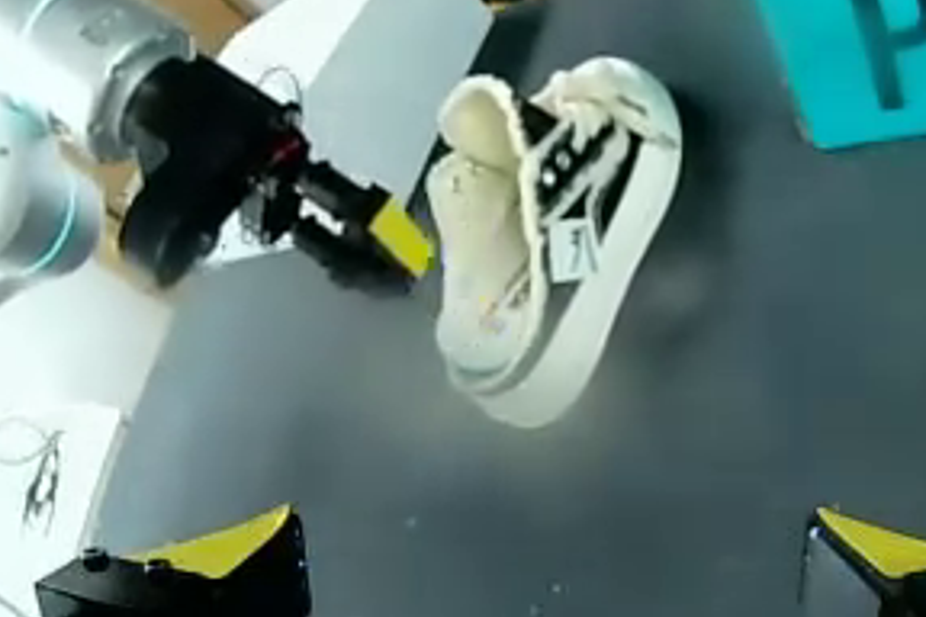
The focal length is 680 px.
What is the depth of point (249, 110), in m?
0.323
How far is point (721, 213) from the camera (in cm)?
40.3
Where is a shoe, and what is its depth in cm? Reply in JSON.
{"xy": [551, 191], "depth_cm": 37.5}
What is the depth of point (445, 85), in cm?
64.3
